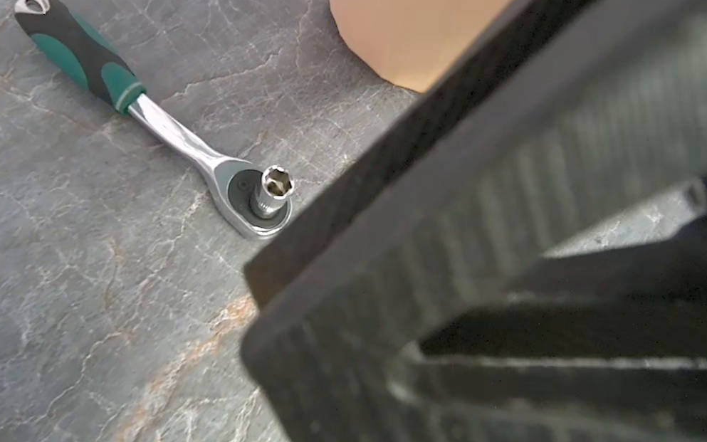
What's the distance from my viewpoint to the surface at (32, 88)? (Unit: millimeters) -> 210mm
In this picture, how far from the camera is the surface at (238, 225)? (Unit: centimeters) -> 21.7cm
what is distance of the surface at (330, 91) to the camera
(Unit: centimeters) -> 26.9cm
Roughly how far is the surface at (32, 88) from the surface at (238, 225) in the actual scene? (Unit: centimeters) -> 11.3cm
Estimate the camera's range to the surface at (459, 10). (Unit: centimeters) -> 22.0cm
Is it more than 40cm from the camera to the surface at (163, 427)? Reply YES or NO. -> NO
